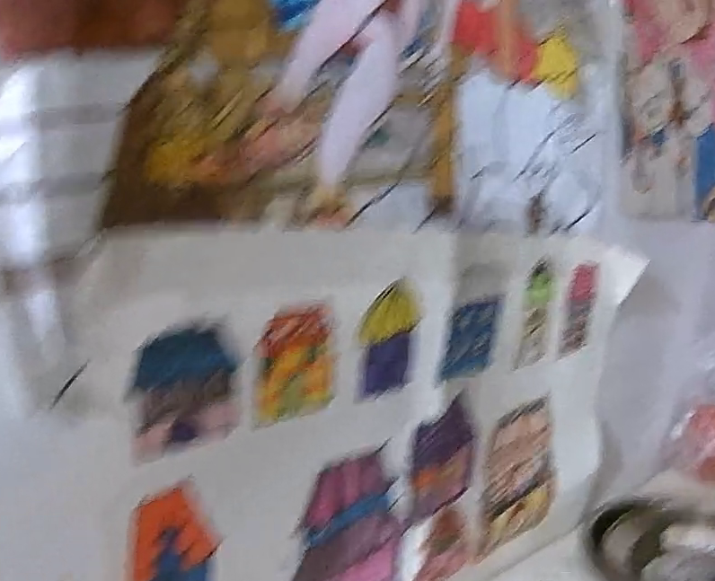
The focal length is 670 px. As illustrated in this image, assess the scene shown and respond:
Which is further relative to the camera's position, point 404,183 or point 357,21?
point 404,183

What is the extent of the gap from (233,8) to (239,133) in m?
0.050

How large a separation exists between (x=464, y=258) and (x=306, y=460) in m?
0.133

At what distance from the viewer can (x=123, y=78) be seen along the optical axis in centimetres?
21.6

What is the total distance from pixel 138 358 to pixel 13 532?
0.080m

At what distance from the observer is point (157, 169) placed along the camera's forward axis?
0.232 meters

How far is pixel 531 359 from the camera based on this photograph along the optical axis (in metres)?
0.406

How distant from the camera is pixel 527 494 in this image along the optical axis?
42.4 cm

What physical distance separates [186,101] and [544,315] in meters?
0.261

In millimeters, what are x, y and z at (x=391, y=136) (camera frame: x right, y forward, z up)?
(16, 303, 71)

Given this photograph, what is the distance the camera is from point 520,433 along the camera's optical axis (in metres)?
0.412

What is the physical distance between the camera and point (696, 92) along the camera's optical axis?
529 millimetres

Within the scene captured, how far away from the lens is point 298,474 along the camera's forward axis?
0.971 ft

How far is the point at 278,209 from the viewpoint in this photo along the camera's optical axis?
27.0 centimetres

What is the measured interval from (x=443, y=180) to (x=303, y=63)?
0.098 m

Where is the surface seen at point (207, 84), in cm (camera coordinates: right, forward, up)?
(-5.4, 24.0, 7.9)

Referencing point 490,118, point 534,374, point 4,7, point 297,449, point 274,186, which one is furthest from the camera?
point 534,374

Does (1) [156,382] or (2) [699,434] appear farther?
(2) [699,434]

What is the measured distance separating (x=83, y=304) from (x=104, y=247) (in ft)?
0.070

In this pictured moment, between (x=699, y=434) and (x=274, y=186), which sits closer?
(x=274, y=186)

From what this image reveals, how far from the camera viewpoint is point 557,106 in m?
0.388

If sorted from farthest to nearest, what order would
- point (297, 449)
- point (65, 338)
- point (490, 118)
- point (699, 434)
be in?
point (699, 434) > point (490, 118) > point (297, 449) > point (65, 338)

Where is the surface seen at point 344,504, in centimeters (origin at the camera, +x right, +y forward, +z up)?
(-0.6, 31.8, -10.4)
